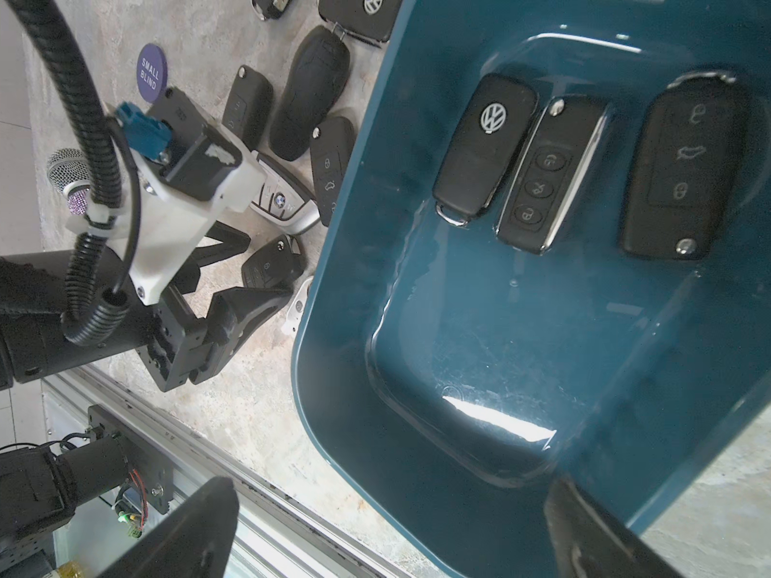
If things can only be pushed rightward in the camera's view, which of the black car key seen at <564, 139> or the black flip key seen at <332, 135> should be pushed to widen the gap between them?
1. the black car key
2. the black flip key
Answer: 1. the black car key
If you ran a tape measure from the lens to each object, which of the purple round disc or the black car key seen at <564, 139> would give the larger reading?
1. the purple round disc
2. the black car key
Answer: 1. the purple round disc
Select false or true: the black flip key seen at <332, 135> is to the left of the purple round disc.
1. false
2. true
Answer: 1. false
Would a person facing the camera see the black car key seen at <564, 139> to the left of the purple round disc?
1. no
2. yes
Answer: 2. yes
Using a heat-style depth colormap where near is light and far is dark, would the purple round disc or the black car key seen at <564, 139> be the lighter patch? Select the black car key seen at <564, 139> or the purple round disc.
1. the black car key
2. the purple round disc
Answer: 1. the black car key
